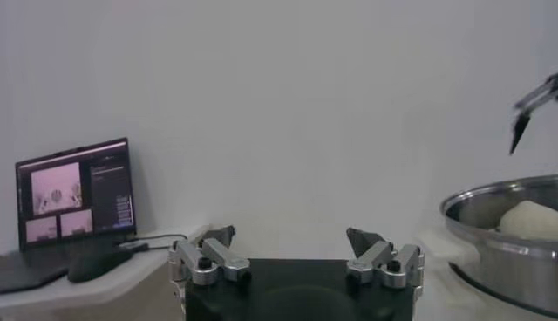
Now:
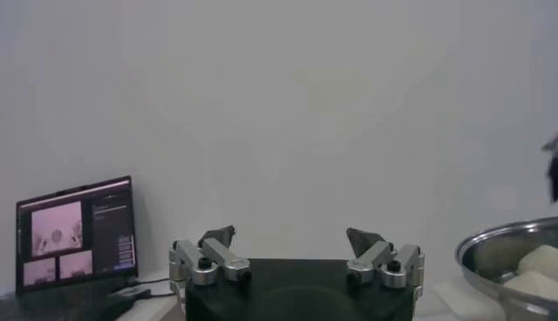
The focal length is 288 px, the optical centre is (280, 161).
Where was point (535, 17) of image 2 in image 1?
out of view
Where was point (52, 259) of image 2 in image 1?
[53, 218]
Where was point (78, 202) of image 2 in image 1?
[76, 163]
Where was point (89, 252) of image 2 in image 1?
[88, 211]
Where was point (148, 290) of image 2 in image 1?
[146, 244]
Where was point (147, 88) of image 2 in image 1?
[142, 49]
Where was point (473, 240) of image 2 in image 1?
[460, 197]
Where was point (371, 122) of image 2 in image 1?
[367, 85]
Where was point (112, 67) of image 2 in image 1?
[106, 27]
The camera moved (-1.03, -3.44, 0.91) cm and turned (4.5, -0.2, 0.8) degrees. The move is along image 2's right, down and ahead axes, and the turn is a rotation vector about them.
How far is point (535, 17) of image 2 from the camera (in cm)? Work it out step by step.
Same point in image 1: out of view, so can't triangulate
Depth: about 58.5 cm
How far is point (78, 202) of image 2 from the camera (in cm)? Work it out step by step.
Same point in image 1: (76, 163)
Lens distortion: small
Without the rotation = (76, 163) rotated by (-4.5, 0.2, -0.8) degrees = (77, 188)
Shift in y = 188 - 202 = -14 px
Pixels from centre = 188 - 161 = 27 px
Depth = (focal length * move down - pixels from centre * move ahead) / shift = (288 * (-3.44) - 27 * 0.91) / (-14) = (-990.72 - 24.57) / (-14) = -1015.29 / (-14) = 72.5 cm
